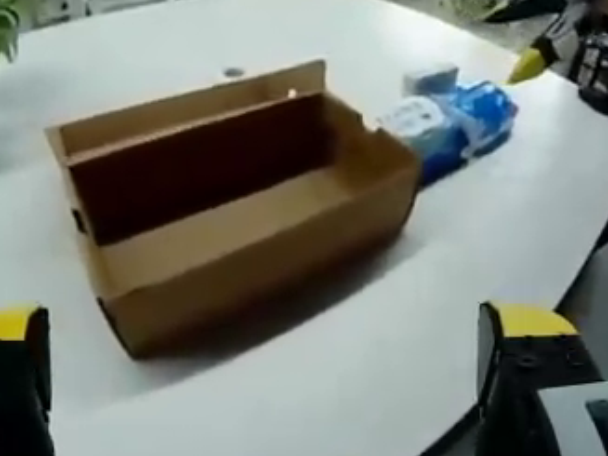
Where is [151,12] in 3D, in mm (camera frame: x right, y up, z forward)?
(-414, 577, 896)

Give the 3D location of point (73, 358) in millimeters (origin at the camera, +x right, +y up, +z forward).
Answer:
(-181, -118, 273)

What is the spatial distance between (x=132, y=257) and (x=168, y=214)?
62 mm

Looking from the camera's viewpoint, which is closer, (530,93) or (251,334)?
(251,334)

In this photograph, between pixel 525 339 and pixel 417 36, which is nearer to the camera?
pixel 525 339

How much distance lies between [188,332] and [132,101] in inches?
16.47

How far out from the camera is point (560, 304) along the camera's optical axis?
34.5 centimetres

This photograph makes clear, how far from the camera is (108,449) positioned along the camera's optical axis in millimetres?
230

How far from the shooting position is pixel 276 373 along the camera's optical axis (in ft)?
0.964

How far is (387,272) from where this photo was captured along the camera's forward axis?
1.209 ft

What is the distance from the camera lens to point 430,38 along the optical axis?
0.844 m

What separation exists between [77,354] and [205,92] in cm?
37.4

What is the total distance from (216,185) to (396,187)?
186 mm

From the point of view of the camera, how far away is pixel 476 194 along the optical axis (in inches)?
17.83

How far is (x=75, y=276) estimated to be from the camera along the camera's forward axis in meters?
0.327

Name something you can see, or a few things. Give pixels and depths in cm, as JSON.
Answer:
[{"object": "shoe box", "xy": [233, 201], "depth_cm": 41.7}]

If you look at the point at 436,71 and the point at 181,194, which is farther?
the point at 436,71

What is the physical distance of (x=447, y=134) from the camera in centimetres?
44.4
